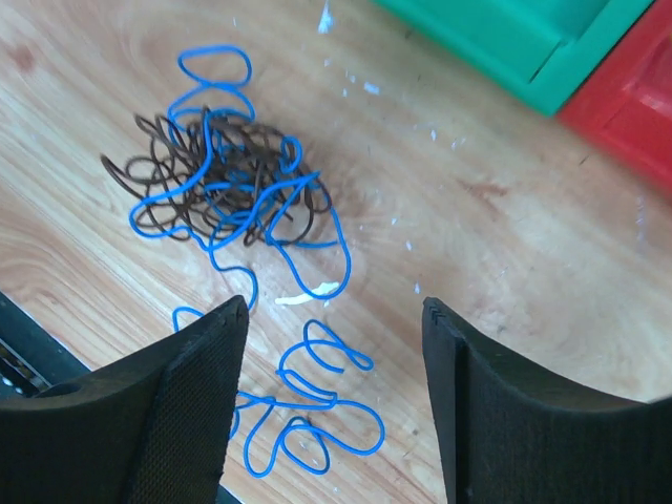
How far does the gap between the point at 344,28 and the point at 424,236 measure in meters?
0.111

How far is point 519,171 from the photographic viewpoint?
209mm

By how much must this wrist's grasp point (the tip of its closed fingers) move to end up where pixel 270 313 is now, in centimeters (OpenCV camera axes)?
(-3.3, 1.3, 8.4)

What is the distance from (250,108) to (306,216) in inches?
2.46

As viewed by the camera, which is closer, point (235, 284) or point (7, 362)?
point (235, 284)

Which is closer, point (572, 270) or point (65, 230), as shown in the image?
point (572, 270)

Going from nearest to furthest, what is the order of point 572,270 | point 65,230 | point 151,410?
point 151,410, point 572,270, point 65,230

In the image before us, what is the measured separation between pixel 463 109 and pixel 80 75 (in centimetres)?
20.7

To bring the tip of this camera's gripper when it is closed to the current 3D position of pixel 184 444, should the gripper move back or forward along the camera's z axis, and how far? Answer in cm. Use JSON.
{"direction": "back", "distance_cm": 5.5}

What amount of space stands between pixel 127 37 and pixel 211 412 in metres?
0.221

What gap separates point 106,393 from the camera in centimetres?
7.2

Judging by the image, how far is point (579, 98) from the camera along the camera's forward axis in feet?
0.548

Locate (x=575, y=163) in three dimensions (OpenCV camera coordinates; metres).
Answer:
(0.112, -0.041, 0.204)

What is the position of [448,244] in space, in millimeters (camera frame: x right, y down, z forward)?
(55, -4, 216)

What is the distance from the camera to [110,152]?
0.249 metres

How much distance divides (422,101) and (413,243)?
2.71 inches

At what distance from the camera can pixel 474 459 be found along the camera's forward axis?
87 millimetres

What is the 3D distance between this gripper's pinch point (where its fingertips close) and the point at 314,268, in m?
0.081

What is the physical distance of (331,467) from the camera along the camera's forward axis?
229 millimetres

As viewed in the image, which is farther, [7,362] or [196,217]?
[7,362]

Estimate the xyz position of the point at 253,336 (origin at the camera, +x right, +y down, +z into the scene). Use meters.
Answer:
(-0.042, 0.044, 0.236)

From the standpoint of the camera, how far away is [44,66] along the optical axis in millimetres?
256

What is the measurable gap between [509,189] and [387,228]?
60 mm

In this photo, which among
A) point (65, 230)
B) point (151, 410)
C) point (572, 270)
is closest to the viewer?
point (151, 410)

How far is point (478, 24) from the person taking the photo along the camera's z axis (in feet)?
0.569

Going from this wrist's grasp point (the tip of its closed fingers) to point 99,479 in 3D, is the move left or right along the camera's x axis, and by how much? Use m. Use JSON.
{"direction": "left", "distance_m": 0.033}

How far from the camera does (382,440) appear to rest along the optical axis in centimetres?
22.4
